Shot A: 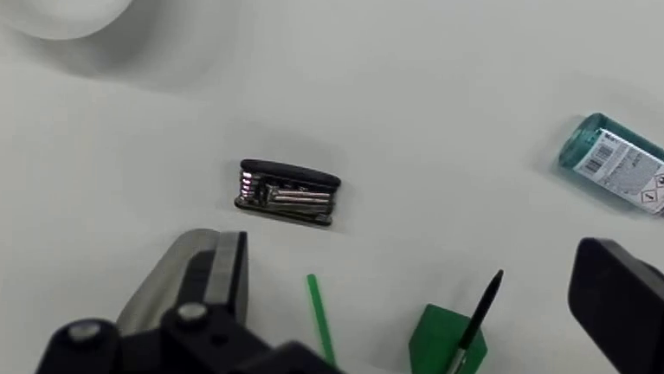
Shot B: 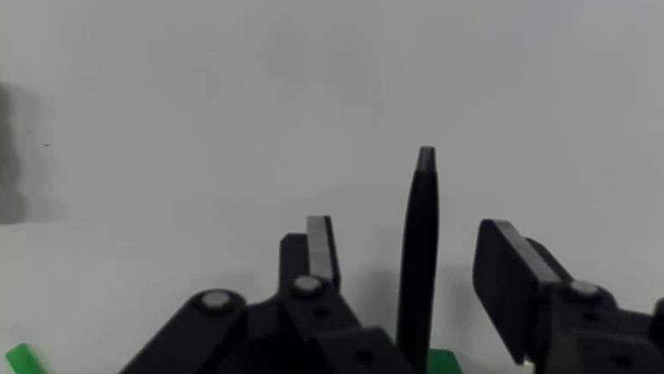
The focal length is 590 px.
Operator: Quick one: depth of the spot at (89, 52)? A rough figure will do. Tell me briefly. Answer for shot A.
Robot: The depth of the spot at (89, 52) is 51 centimetres.
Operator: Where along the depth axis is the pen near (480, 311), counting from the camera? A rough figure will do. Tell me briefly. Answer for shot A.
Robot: The estimated depth of the pen near (480, 311) from the camera is 50 centimetres.
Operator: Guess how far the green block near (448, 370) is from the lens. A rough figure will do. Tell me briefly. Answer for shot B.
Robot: The green block near (448, 370) sits 20 centimetres from the camera.
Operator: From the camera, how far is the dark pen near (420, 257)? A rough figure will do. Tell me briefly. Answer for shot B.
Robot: Along the camera's viewing axis, the dark pen near (420, 257) is 17 centimetres out.
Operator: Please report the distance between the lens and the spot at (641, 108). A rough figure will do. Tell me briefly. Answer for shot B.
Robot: The distance from the camera to the spot at (641, 108) is 20 centimetres.
